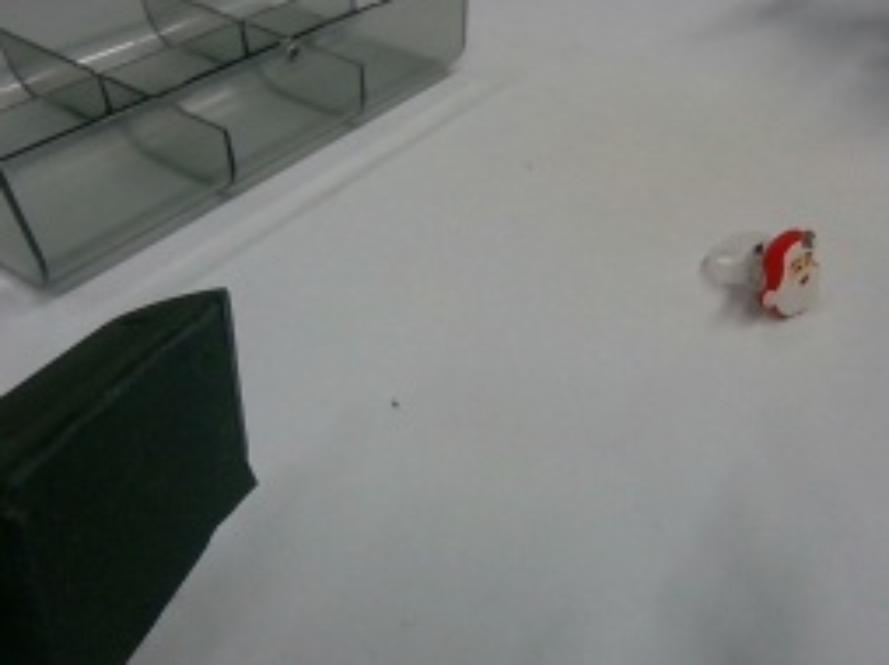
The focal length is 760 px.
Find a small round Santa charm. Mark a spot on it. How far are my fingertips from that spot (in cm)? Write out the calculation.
Where the fingertips would meet: at (607, 341), depth: about 11.4 cm
Small round Santa charm: at (761, 264), depth: about 21.0 cm
Ahead = object depth - fingertip depth = 21.0 - 11.4 = 9.6 cm
Right of the fingertips: about 5.1 cm
Down from the fingertips: about -1.5 cm
Total distance = sqrt(ahead^2 + right^2 + down^2) = sqrt(9.6^2 + 5.1^2 + (-1.5)^2) = 11.0 cm
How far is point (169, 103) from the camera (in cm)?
20.6
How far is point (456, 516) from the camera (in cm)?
16.5
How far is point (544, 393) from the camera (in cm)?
19.2
